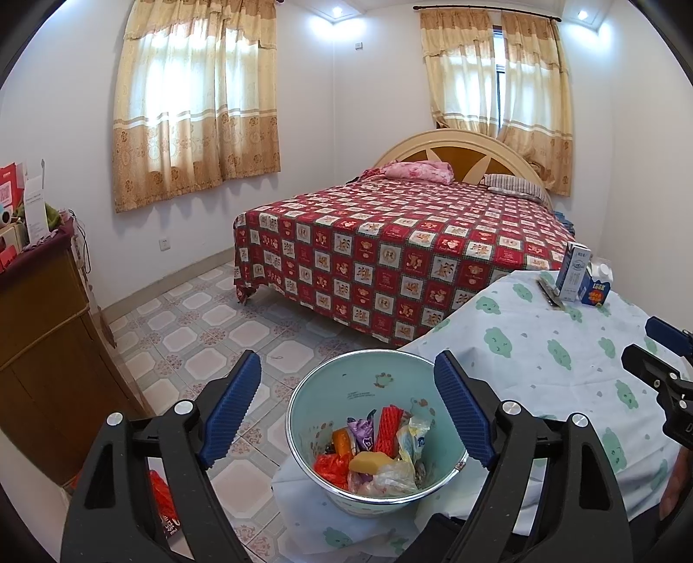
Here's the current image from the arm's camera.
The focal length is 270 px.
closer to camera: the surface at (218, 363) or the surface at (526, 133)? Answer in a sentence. Of the surface at (526, 133) and the surface at (218, 363), the one nearer the lens is the surface at (218, 363).
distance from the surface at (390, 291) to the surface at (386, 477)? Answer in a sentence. The distance separating the surface at (390, 291) and the surface at (386, 477) is roughly 2.4 ft.
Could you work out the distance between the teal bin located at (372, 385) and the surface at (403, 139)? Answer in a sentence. The teal bin located at (372, 385) and the surface at (403, 139) are 9.2 ft apart.
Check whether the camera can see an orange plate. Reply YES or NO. NO
